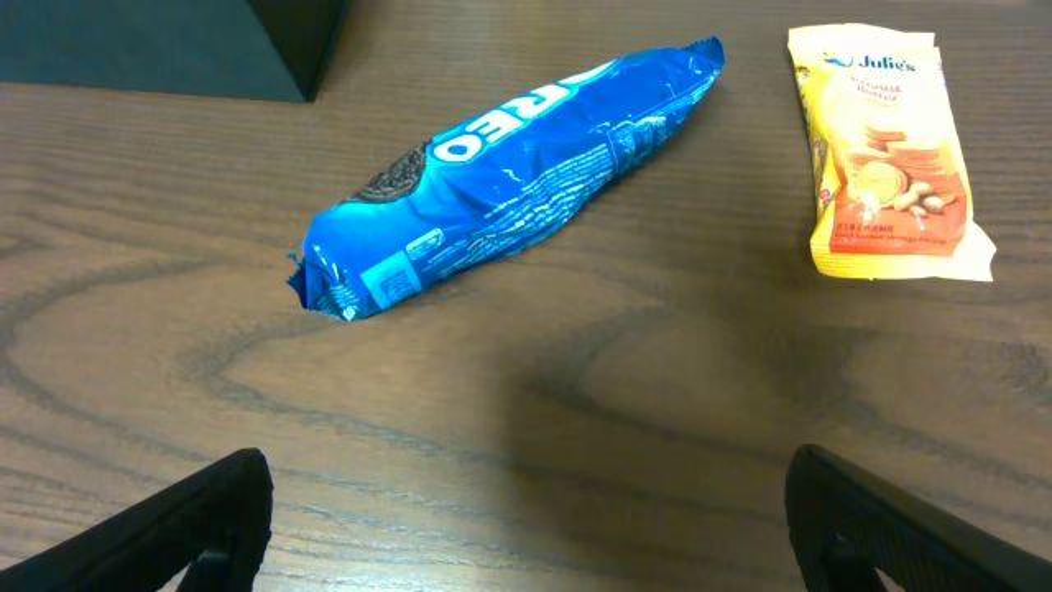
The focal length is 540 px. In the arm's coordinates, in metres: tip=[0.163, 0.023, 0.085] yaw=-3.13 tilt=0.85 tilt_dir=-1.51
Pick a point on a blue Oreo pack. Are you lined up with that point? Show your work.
Blue Oreo pack: pixel (480, 194)
Where the gripper would land if lowered vertically: (536, 510)
Offset right in the image: about -0.019 m
Offset up in the image: about 0.104 m
Image right, in the arm's axes = (cos(yaw), sin(yaw)) = (cos(-3.13), sin(-3.13)) = (-1.000, -0.012)
Image up, in the arm's axes = (-sin(yaw), cos(yaw)) = (0.012, -1.000)
Move = offset right * image right + offset up * image up = -0.019 * (-1.000, -0.012) + 0.104 * (0.012, -1.000) = (0.020, -0.104) m
Target = tip + move = (0.163, 0.023) + (0.020, -0.104) = (0.183, -0.081) m
Length of the move = sqrt(0.020^2 + (-0.104)^2) = 0.106 m
Lined up (within 0.02 m)? 0.106 >= 0.02, so no
